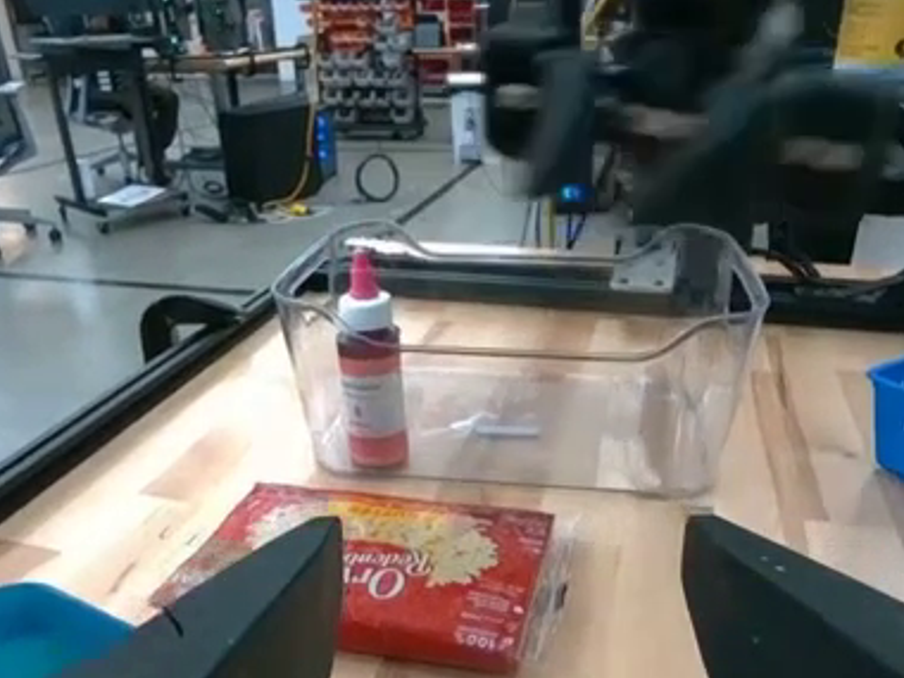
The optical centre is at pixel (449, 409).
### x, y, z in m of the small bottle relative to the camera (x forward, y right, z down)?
(0.393, -0.039, -0.038)

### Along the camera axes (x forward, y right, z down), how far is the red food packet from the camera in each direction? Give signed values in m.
(0.330, 0.003, 0.068)

